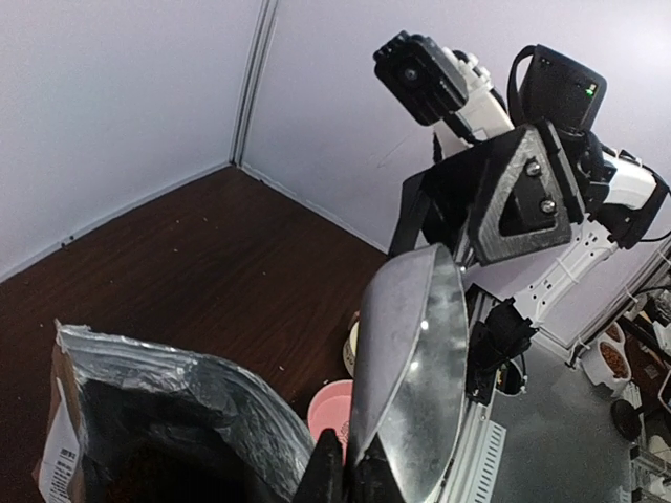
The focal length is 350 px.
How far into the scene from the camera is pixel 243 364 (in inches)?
19.06

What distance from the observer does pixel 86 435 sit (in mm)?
123

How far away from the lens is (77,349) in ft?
0.47

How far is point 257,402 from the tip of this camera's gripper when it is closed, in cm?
10.1

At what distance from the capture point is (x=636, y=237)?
15.42 inches

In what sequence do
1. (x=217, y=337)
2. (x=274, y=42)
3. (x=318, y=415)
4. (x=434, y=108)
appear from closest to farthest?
(x=434, y=108), (x=318, y=415), (x=217, y=337), (x=274, y=42)

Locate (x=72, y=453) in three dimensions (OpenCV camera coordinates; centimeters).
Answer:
(-15.6, 11.0, 14.1)

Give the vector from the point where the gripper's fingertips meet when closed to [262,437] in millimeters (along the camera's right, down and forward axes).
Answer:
(-46, 43, 81)

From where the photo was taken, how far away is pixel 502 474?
0.45 metres

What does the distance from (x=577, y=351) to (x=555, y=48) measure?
67.3 cm

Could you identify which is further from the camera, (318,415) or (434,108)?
(318,415)

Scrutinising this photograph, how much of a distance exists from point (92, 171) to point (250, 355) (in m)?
0.46

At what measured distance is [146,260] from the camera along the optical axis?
56.1 cm

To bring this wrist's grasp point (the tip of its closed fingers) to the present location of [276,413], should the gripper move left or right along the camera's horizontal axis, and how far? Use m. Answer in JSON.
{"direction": "left", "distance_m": 0.037}

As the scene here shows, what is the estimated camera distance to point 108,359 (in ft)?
0.50

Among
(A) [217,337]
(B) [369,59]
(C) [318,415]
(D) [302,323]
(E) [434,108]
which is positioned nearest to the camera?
(E) [434,108]

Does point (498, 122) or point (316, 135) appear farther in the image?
point (316, 135)

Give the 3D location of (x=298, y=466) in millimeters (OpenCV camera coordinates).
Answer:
(-24, 104, 158)

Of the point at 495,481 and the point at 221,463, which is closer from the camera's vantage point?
the point at 221,463

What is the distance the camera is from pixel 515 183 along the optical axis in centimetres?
15.6

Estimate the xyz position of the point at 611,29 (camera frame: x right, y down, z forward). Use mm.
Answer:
(484, -421, 416)

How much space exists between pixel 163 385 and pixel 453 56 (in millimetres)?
244

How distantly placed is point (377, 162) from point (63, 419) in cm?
73.7

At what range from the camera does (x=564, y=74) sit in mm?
190

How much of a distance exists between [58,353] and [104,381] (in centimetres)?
3.1

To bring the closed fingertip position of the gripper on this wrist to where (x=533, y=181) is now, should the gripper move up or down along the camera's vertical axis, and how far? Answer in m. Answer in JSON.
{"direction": "up", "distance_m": 0.093}

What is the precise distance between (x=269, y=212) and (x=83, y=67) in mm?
495
